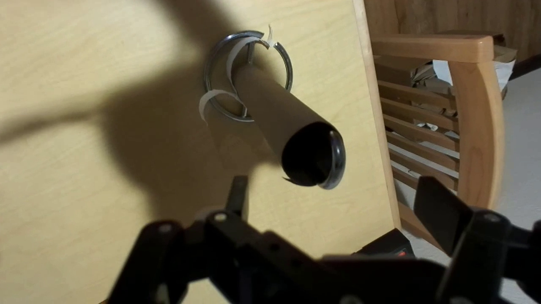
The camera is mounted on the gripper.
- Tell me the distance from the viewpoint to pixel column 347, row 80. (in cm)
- 51.5 centimeters.
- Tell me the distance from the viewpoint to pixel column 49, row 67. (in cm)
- 39.7 centimeters.
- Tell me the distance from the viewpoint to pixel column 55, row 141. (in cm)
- 43.3 centimeters.
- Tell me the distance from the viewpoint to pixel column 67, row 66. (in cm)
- 40.2 centimeters.
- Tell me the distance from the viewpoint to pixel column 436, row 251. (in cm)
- 78.8 centimeters.
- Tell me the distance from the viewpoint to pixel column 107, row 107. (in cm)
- 43.4 centimeters.
